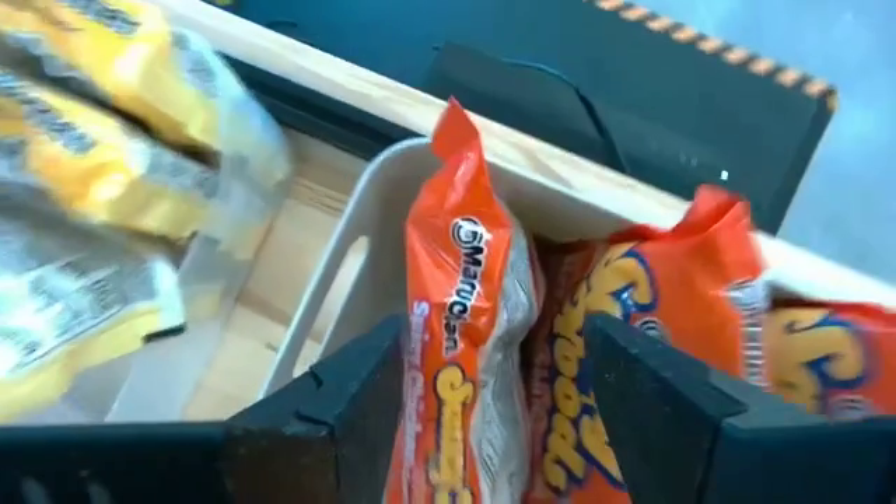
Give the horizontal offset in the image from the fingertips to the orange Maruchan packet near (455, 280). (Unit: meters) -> left: 0.011 meters
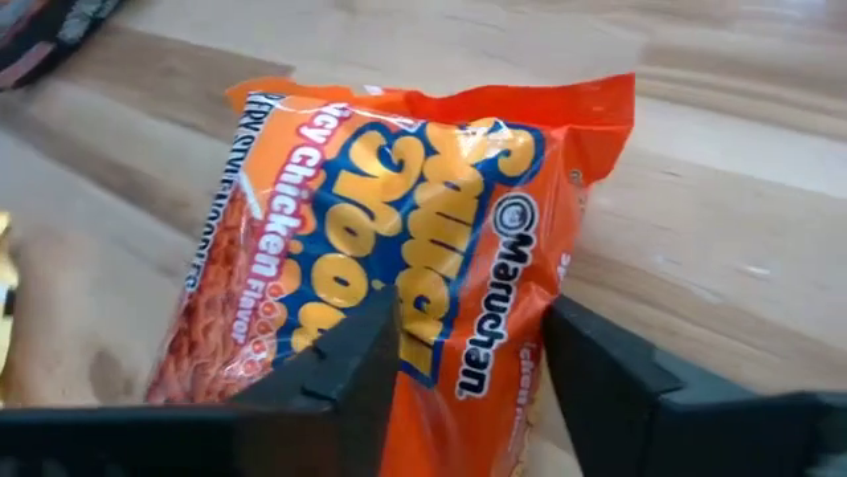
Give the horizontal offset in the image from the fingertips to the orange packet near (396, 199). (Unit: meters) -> left: 0.019 meters
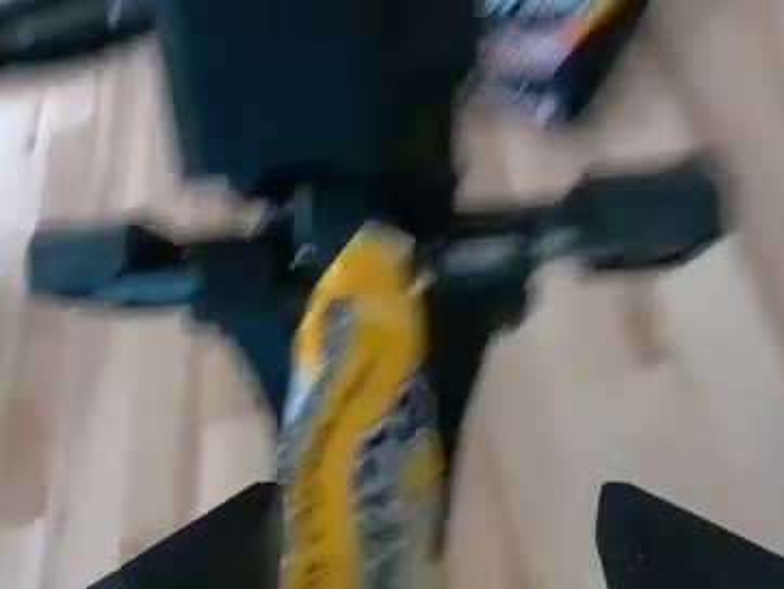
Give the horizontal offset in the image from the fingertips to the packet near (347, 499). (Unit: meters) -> left: 0.018 meters
